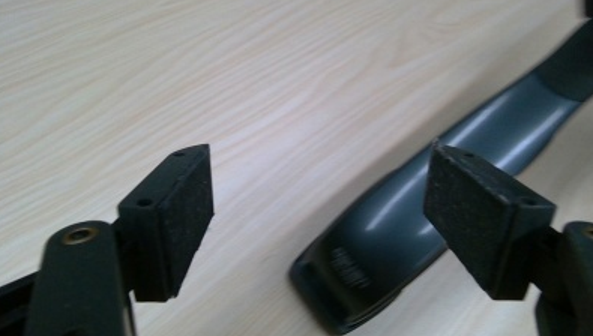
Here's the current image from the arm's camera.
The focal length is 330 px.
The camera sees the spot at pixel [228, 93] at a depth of 25.8 cm.
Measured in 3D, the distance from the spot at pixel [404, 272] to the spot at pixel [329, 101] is 14.9 cm.
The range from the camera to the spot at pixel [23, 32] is 27.4 cm.
